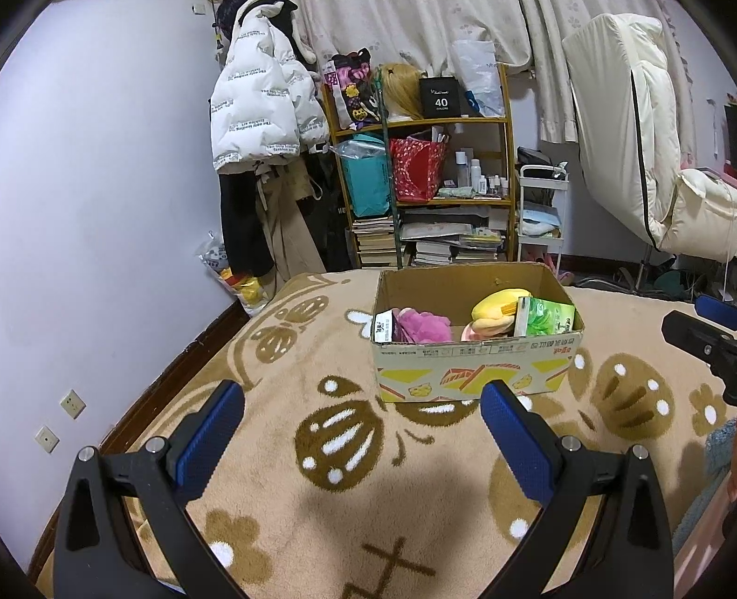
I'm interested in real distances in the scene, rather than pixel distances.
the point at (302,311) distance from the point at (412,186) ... 73.8 centimeters
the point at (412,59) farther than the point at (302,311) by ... 32.8 centimeters
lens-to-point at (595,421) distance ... 25.5 centimeters
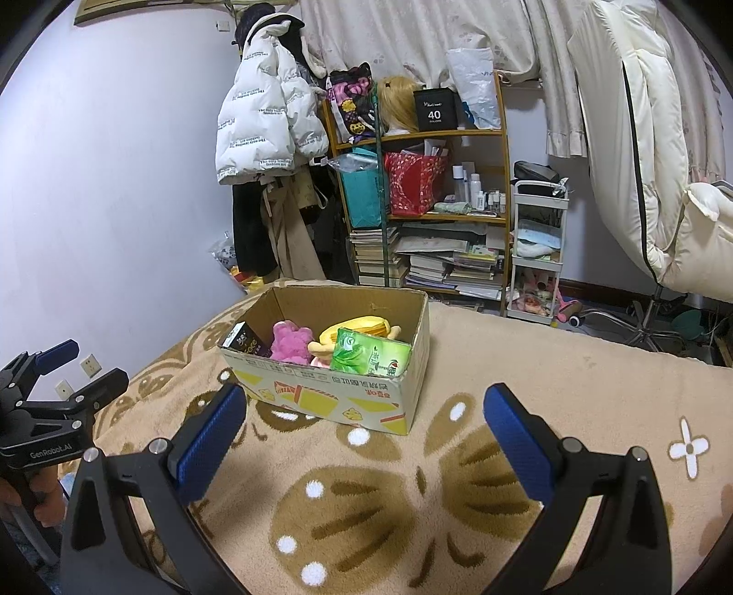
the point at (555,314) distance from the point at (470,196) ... 60.7 centimeters
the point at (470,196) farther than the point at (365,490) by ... 75.1 centimeters
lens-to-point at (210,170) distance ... 114.0 centimeters
